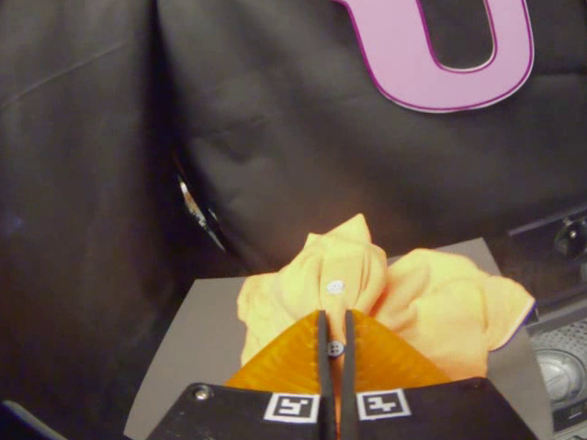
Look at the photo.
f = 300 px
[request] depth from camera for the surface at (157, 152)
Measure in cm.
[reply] 43.5 cm.
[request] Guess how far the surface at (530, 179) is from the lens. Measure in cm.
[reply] 43.5 cm.
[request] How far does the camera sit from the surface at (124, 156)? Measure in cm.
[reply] 36.6 cm.
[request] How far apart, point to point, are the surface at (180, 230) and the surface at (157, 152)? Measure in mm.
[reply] 153 mm.
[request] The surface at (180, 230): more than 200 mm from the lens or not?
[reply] Yes.
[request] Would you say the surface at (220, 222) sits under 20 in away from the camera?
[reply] No.
